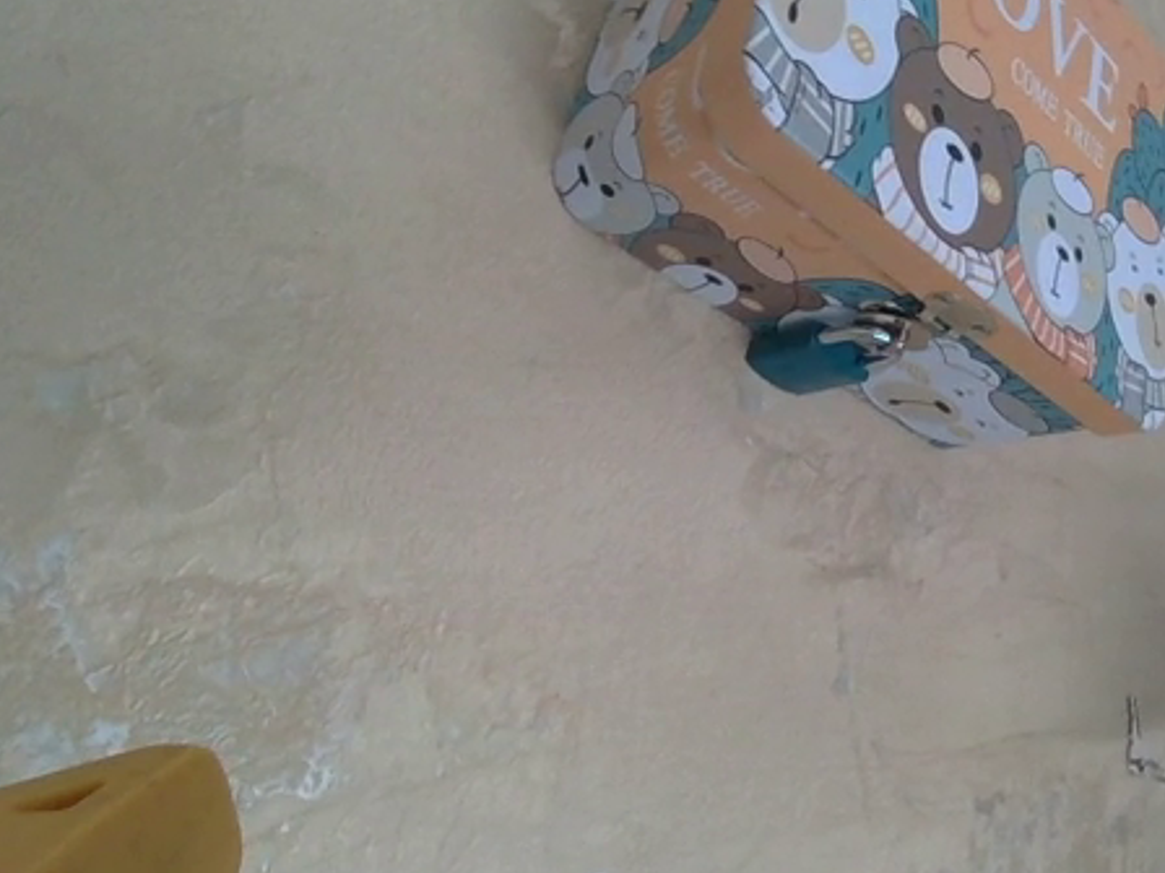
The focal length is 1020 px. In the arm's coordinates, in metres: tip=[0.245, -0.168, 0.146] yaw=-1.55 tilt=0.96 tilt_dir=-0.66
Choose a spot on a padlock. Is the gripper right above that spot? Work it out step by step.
Padlock: at (812, 344)
Where the gripper would land: (253, 707)
Offset right in the picture ≈ 0.125 m
Offset up in the picture ≈ 0.091 m
Picture right, in the arm's axes = (cos(yaw), sin(yaw)) = (cos(-1.55), sin(-1.55)) = (0.021, -1.000)
Picture up, in the arm's axes = (-sin(yaw), cos(yaw)) = (1.000, 0.021)
Move = offset right × picture right + offset up × picture up = 0.125 × (0.021, -1.000) + 0.091 × (1.000, 0.021) = (0.094, -0.123) m
Goal = tip + move = (0.245, -0.168) + (0.094, -0.123) = (0.339, -0.291) m
Distance to move = √(0.094² + (-0.123)²) = 0.155 m
Lined up (within 0.02 m)? 0.155 ≥ 0.02, so no
